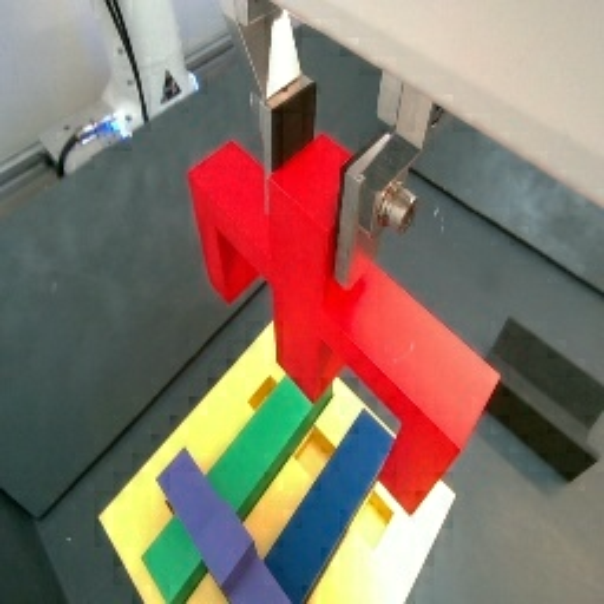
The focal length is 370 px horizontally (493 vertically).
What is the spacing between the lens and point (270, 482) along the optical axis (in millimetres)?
344

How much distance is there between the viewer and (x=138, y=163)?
42.8 centimetres

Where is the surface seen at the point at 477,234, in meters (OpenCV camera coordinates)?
(0.284, -0.081, 0.570)

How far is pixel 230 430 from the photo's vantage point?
0.367 metres

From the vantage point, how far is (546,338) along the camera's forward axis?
47.8cm

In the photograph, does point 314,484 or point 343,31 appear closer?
point 343,31

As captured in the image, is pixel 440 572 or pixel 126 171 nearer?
pixel 440 572

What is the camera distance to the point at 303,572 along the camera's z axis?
0.283m

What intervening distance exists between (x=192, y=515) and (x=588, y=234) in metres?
0.576

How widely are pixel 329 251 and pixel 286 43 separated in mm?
56

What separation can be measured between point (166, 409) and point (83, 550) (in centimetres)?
13.1

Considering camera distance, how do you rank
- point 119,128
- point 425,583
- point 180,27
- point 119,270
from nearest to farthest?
point 425,583 < point 119,270 < point 119,128 < point 180,27

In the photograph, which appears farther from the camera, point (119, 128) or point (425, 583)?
point (119, 128)

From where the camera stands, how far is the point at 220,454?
35.6 cm

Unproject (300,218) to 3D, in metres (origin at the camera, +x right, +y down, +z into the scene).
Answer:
(0.002, -0.024, 0.136)

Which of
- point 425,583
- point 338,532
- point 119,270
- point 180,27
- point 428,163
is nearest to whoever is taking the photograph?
point 338,532

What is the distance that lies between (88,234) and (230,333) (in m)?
0.186

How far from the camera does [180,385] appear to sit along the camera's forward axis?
0.453 metres

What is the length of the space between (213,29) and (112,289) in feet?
2.359

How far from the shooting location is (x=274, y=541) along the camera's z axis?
0.320m

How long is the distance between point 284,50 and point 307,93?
0.014 meters

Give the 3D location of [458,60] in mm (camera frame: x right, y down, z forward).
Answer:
(29, -32, 64)

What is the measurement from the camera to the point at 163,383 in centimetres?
44.2
